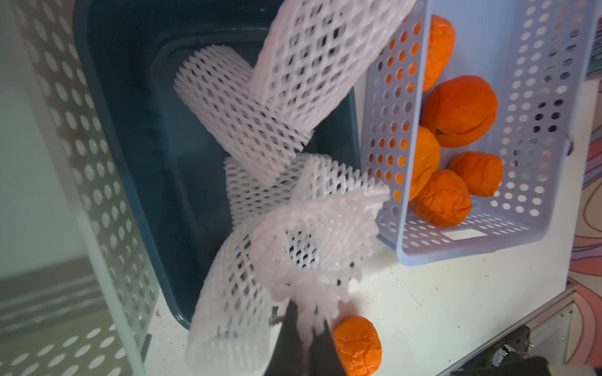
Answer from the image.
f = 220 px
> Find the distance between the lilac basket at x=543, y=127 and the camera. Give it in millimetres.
273
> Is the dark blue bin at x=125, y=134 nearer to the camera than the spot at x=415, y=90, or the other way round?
dark blue bin at x=125, y=134
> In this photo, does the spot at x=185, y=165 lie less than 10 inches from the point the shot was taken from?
Yes
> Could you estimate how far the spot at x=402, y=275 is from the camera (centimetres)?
31.9
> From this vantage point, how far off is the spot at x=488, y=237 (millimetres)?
248
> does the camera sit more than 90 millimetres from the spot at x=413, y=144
Yes
